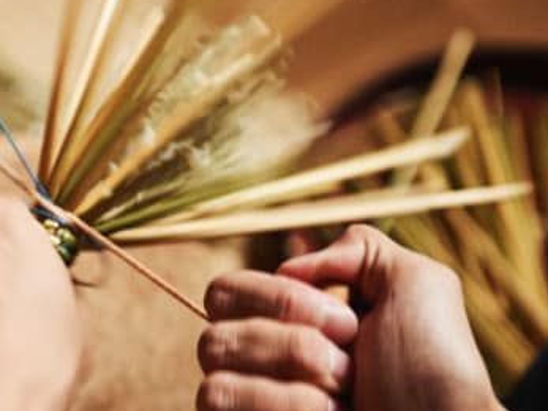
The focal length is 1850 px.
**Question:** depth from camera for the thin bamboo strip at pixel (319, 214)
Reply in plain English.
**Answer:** Maybe 0.910 metres.

